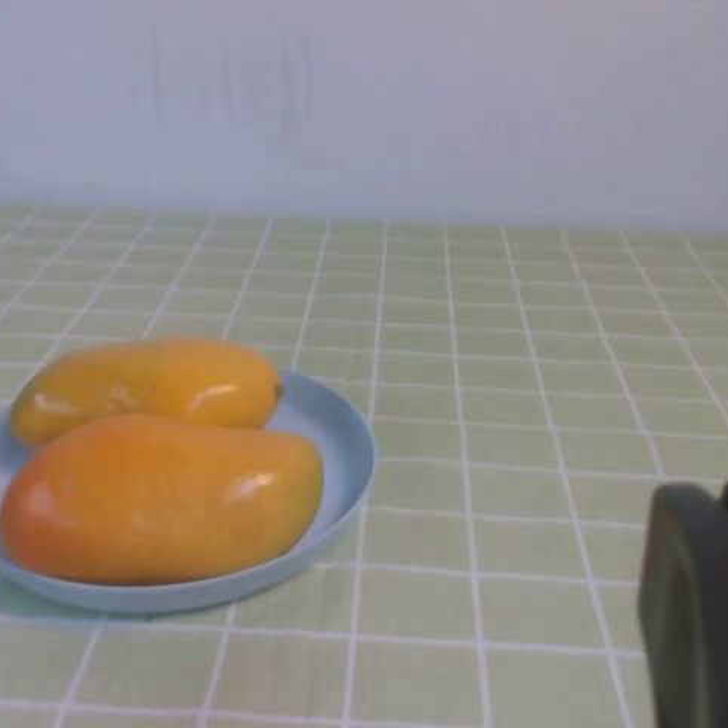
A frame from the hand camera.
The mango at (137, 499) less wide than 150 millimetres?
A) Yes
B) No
A

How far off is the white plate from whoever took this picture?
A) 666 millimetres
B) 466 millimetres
B

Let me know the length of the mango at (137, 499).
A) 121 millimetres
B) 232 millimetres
A

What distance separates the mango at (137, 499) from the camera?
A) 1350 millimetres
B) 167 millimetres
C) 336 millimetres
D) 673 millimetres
C

